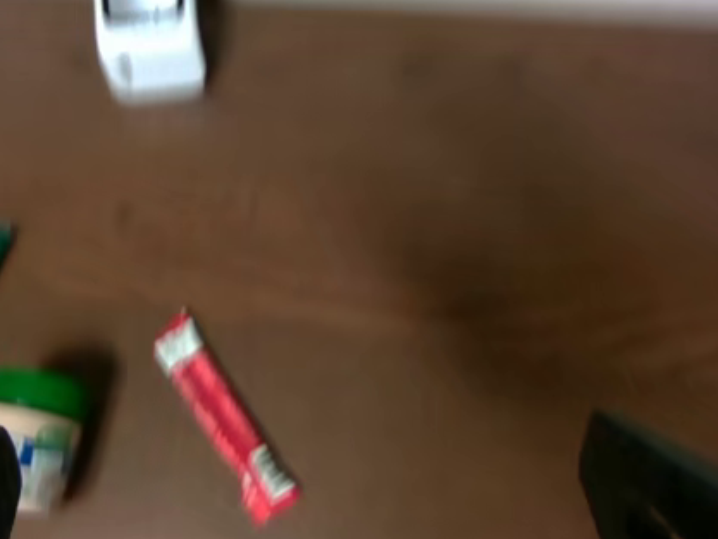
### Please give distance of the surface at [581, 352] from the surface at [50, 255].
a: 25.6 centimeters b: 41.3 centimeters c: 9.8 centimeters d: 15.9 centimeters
b

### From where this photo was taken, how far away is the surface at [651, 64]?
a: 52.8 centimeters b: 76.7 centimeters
a

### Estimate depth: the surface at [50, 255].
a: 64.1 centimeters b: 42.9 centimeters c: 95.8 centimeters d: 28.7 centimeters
b

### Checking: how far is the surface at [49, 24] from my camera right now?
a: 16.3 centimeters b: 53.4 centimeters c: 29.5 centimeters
b

